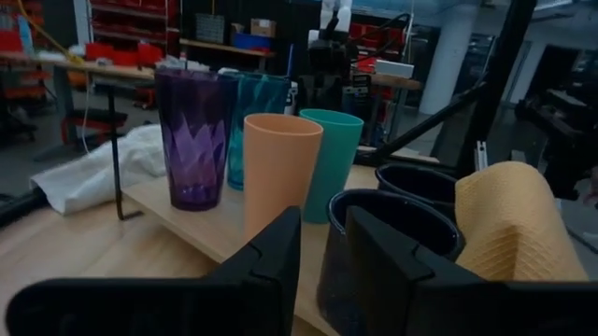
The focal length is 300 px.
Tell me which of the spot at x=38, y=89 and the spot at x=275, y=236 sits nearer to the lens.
spot at x=275, y=236
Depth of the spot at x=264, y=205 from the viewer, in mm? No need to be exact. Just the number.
292
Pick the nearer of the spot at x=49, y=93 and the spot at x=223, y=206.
spot at x=223, y=206
